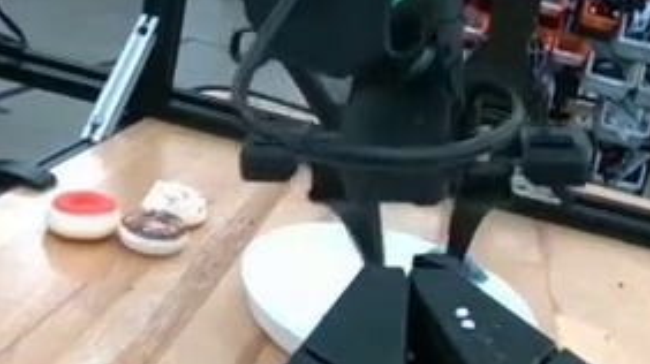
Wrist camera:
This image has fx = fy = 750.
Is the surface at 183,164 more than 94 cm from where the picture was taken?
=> No.
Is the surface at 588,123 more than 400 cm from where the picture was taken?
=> No.
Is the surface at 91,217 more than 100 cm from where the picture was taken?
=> No.
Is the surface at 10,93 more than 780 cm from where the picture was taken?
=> No.
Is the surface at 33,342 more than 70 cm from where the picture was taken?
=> No.
